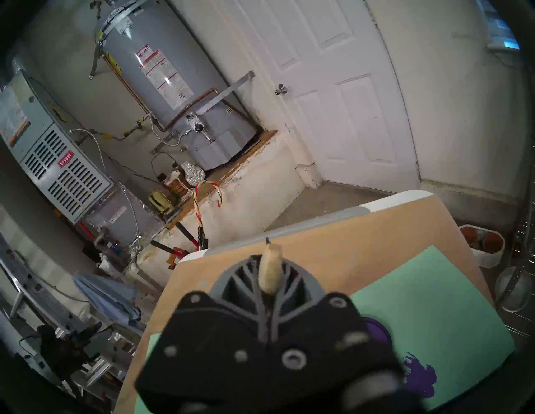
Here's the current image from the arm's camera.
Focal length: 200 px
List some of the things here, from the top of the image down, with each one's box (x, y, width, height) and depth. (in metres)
1. white door: [225, 0, 194, 192]; 1.035 m
2. gray water heater: [95, 0, 161, 170]; 1.169 m
3. blue cloth: [74, 272, 67, 53]; 0.964 m
4. purple paint lid: [363, 317, 29, 27]; 0.212 m

